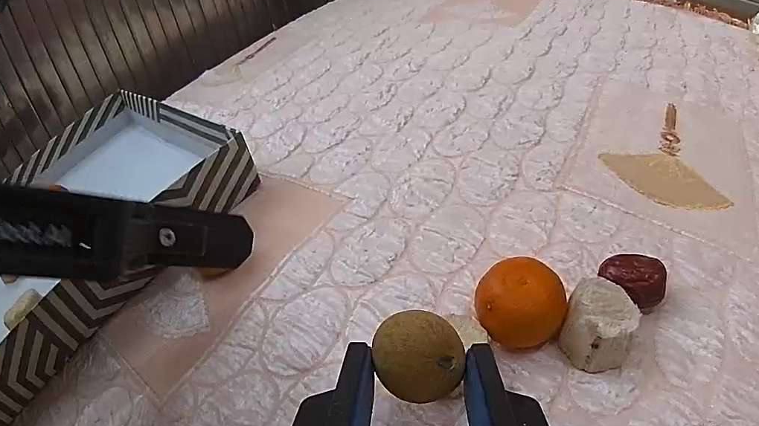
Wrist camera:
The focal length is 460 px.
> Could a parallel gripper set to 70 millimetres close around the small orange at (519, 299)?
yes
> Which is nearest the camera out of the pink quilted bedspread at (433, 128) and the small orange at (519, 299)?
small orange
